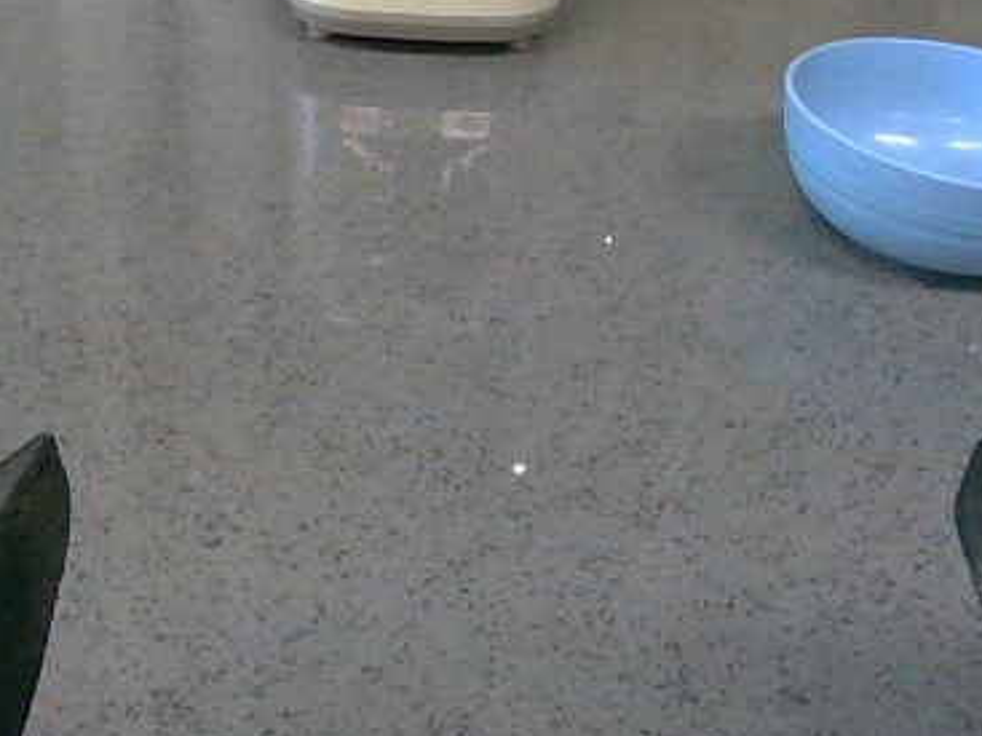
Forward gap along the gripper's axis between gripper tips and the blue bowl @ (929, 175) in inches?
Answer: 9.9 inches
How far left or right of the fingertips is the blue bowl in inches?
Answer: 6.8 inches right
